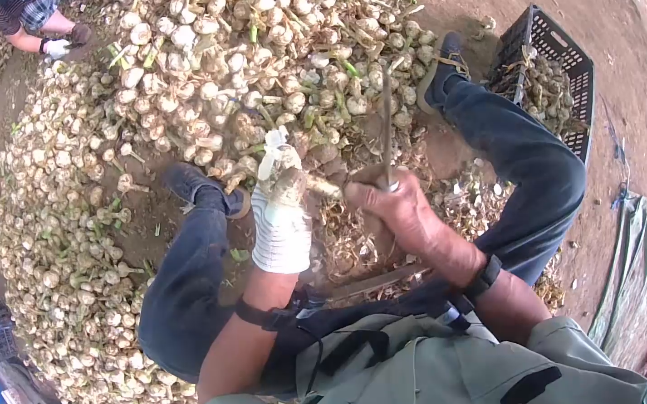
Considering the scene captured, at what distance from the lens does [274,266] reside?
0.906 feet

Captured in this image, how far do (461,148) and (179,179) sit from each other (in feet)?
2.57

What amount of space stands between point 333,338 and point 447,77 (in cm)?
64.7

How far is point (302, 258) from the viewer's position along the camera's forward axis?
316 mm

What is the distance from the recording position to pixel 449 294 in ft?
0.97

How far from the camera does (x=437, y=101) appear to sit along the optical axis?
63.7 centimetres

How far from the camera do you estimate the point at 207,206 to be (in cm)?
59.3

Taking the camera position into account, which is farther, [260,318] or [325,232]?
[325,232]

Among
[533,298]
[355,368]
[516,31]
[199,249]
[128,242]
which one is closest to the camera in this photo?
[533,298]

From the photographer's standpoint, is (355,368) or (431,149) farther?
(431,149)

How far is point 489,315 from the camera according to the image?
302mm

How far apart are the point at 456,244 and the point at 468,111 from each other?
424 millimetres

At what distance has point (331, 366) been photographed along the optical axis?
0.39m

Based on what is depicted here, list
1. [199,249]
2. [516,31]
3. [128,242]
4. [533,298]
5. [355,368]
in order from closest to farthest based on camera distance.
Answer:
[533,298], [355,368], [199,249], [516,31], [128,242]

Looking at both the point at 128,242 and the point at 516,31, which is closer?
the point at 516,31

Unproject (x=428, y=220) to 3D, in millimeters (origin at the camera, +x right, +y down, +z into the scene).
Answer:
(116, 21, 292)

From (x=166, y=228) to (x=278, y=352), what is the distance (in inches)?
22.39

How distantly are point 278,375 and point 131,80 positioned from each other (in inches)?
28.74

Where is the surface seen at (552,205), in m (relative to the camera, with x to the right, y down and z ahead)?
(0.368, 0.009, 0.333)

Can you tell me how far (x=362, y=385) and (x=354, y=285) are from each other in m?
0.47

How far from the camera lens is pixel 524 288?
279mm

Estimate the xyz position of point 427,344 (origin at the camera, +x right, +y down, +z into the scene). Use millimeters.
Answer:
(129, 172, 291)

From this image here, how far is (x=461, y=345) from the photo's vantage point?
28.1 cm
